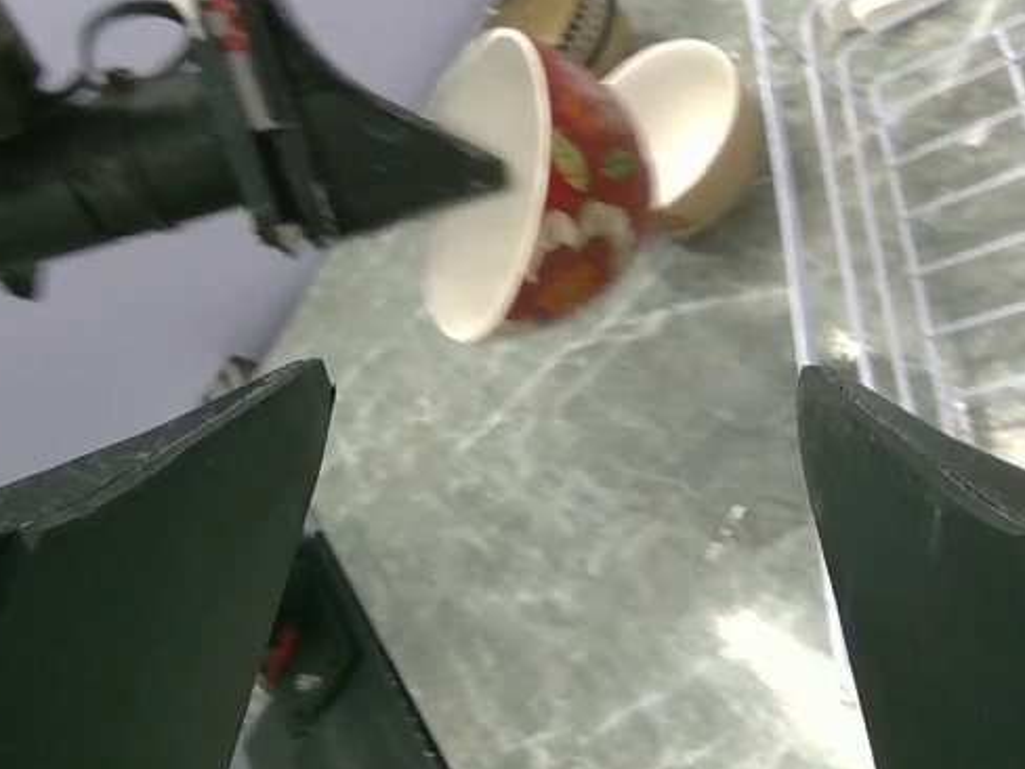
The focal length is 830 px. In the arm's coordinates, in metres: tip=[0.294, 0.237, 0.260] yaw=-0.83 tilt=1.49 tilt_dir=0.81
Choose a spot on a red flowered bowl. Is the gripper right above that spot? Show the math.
Red flowered bowl: at (574, 127)
Going straight down, the gripper lands at: (1002, 611)
Error right in the picture ≈ -0.039 m
Error up in the picture ≈ 0.123 m
Picture right, in the arm's axes = (cos(yaw), sin(yaw)) = (cos(-0.83), sin(-0.83)) = (0.675, -0.738)
Picture up, in the arm's axes = (-sin(yaw), cos(yaw)) = (0.738, 0.675)
Move = error right × picture right + error up × picture up = -0.039 × (0.675, -0.738) + 0.123 × (0.738, 0.675) = (0.064, 0.112) m
Target = tip + move = (0.294, 0.237) + (0.064, 0.112) = (0.358, 0.349) m
Distance to move = √(0.064² + 0.112²) = 0.129 m
Lined up (within 0.02 m)? 0.129 ≥ 0.02, so no
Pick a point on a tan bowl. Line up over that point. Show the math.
Tan bowl: at (681, 87)
Going straight down, the gripper lands at: (1002, 611)
Error right in the picture ≈ -0.088 m
Error up in the picture ≈ 0.295 m
Picture right, in the arm's axes = (cos(yaw), sin(yaw)) = (cos(-0.83), sin(-0.83)) = (0.675, -0.738)
Picture up, in the arm's axes = (-sin(yaw), cos(yaw)) = (0.738, 0.675)
Move = error right × picture right + error up × picture up = -0.088 × (0.675, -0.738) + 0.295 × (0.738, 0.675) = (0.158, 0.264) m
Target = tip + move = (0.294, 0.237) + (0.158, 0.264) = (0.452, 0.501) m
Distance to move = √(0.158² + 0.264²) = 0.308 m
Already lined up (within 0.02 m)? 0.308 ≥ 0.02, so no
